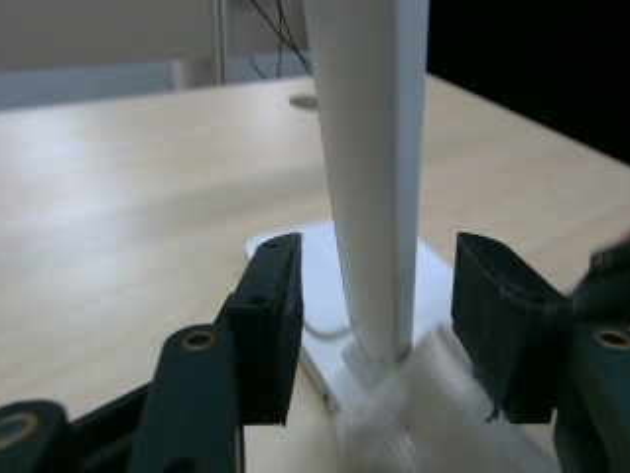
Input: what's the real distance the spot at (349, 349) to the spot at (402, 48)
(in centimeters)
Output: 16.8 centimeters
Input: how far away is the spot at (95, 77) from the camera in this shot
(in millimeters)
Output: 2296 millimeters
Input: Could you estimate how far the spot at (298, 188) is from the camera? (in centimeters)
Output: 37.5 centimeters
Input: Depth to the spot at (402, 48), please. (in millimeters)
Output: 81 millimeters
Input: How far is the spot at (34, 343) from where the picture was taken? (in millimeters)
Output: 236 millimeters
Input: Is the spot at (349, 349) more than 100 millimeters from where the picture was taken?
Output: yes
